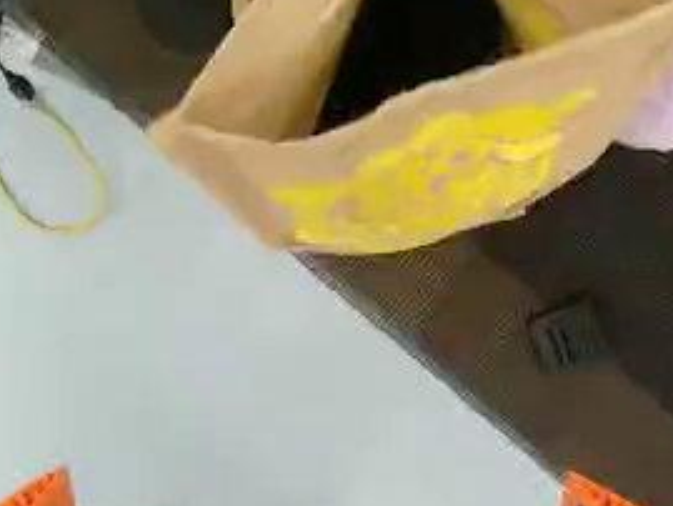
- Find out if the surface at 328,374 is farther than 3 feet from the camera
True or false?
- true
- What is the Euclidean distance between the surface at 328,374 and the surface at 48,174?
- approx. 2 feet
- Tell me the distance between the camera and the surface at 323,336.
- approx. 4 feet
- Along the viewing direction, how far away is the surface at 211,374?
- approx. 4 feet
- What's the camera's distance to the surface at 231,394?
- approx. 4 feet
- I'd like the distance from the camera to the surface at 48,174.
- approx. 4 feet
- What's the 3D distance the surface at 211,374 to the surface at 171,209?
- approx. 1 foot
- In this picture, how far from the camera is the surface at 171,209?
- approx. 4 feet
